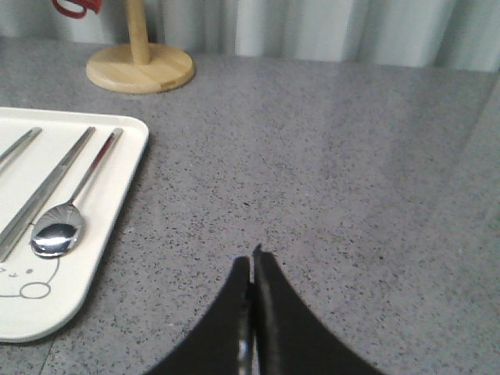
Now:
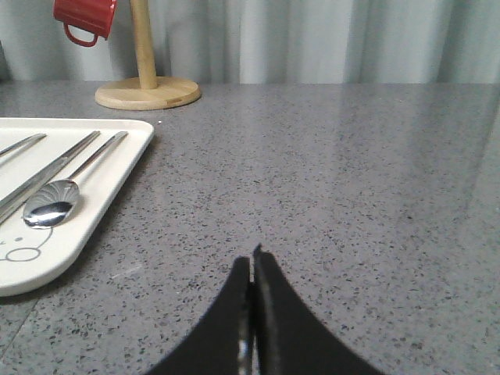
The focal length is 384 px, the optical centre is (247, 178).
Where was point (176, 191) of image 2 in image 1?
[171, 212]
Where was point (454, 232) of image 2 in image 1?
[416, 276]
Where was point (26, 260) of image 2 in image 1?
[39, 297]
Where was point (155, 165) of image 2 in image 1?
[150, 176]
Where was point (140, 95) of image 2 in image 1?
[133, 75]
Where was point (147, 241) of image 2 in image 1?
[145, 277]
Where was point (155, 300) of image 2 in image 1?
[154, 346]
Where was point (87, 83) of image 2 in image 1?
[76, 46]
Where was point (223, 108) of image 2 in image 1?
[217, 95]
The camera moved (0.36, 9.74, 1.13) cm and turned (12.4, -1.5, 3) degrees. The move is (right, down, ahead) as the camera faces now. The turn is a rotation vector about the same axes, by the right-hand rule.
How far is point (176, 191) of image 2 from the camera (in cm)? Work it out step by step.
In image 1: (171, 212)
Lens distortion: small
With the camera's turn undone = (171, 212) rotated by (-12.4, 1.5, -3) degrees = (182, 302)
Disparity in y = 302 − 191 = 111 px
Pixels from centre = 302 − 178 = 124 px
Depth = (focal length × move down − pixels from centre × move ahead) / disparity = (384 × 9.74 − 124 × 1.13) / 111 = (3740.16 − 140.12) / 111 = 3600.04 / 111 = 32.4 cm
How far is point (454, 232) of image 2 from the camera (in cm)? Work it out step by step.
In image 1: (416, 276)
Lens distortion: small
With the camera's turn undone = (416, 276) rotated by (-12.4, 1.5, -3) degrees = (450, 363)
Disparity in y = 363 − 232 = 131 px
Pixels from centre = 363 − 178 = 185 px
Depth = (focal length × move down − pixels from centre × move ahead) / disparity = (384 × 9.74 − 185 × 1.13) / 131 = (3740.16 − 209.05) / 131 = 3531.11 / 131 = 27.0 cm
